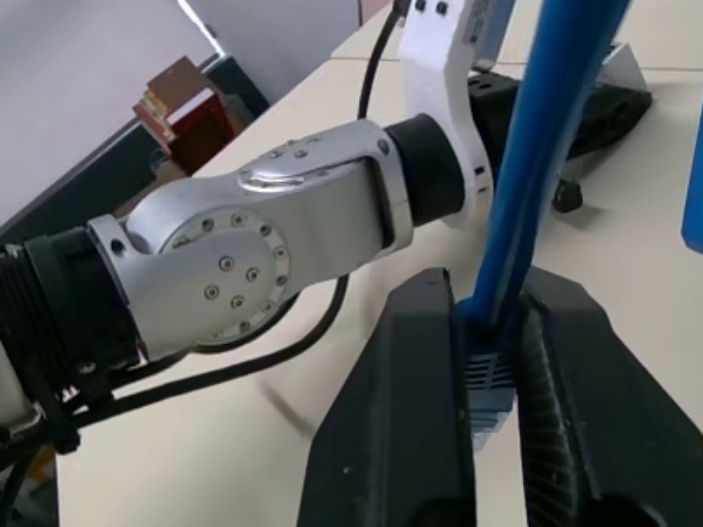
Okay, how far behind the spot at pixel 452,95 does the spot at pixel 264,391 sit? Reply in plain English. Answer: How much farther the spot at pixel 264,391 is than the spot at pixel 452,95 from the camera: 80 millimetres.
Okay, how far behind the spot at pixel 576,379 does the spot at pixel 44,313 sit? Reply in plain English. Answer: How much farther the spot at pixel 44,313 is than the spot at pixel 576,379 from the camera: 177 millimetres.
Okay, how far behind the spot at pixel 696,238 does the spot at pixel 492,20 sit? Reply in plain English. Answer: How much farther the spot at pixel 492,20 is than the spot at pixel 696,238 from the camera: 70 millimetres.
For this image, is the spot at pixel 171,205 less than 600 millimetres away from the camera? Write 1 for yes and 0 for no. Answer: 1
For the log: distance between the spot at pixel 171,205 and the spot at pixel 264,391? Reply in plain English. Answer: The actual distance between the spot at pixel 171,205 and the spot at pixel 264,391 is close to 130 millimetres.
